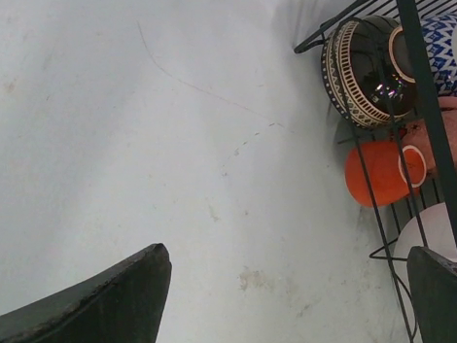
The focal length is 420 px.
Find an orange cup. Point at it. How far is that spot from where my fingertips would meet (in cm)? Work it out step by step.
Where the fingertips would meet: at (283, 254), depth ≈ 14.9 cm
Orange cup: at (380, 153), depth ≈ 37.7 cm
Ahead = object depth − fingertip depth = 37.7 − 14.9 = 22.8 cm
Right of the fingertips ≈ 8.4 cm
Down from the fingertips ≈ -6.5 cm
Straight-line distance = √(ahead² + right² + down²) = √(22.8² + 8.4² + (-6.5)²) = 25.2 cm
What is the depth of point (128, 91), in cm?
32.5
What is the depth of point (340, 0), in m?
0.45
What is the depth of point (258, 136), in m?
0.39
